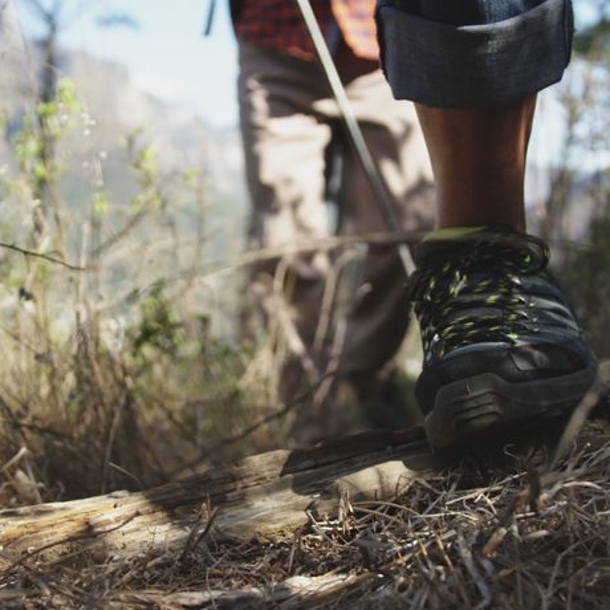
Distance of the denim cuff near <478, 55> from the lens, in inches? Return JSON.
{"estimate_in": 38.4}
